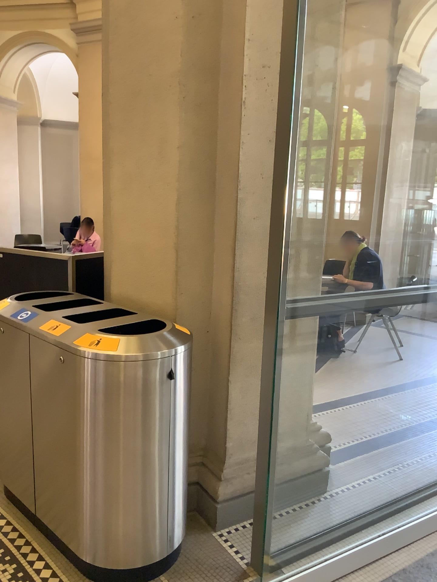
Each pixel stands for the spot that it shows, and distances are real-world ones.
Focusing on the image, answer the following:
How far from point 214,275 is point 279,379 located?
0.60m

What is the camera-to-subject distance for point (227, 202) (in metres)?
2.20

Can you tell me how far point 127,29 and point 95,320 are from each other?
140 cm

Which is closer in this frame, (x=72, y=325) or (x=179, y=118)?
(x=72, y=325)

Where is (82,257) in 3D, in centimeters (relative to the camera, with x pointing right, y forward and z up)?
(-84, 297, 20)

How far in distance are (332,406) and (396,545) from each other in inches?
63.2

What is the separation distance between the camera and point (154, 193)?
2326 mm

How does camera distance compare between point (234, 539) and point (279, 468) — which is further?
point (279, 468)

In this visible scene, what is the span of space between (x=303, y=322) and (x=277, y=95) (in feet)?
3.84

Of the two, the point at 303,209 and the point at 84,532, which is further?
the point at 303,209

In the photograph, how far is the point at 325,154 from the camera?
2439mm

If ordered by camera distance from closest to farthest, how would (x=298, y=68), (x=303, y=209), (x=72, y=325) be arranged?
(x=298, y=68)
(x=72, y=325)
(x=303, y=209)

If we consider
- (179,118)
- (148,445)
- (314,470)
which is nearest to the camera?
(148,445)

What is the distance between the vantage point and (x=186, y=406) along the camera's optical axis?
2.46 meters

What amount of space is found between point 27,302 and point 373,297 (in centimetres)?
164

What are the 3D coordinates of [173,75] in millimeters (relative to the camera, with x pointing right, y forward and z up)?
(-205, 2141, 945)

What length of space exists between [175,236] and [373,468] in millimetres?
1851

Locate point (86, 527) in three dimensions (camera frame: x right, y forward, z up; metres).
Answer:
(-0.52, 1.90, -0.93)

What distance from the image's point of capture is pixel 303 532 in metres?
2.31

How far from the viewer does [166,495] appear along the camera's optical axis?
195 cm

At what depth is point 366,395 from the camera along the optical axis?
398cm

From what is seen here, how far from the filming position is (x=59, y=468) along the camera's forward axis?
2.07m

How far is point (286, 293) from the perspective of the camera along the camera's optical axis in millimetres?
2320
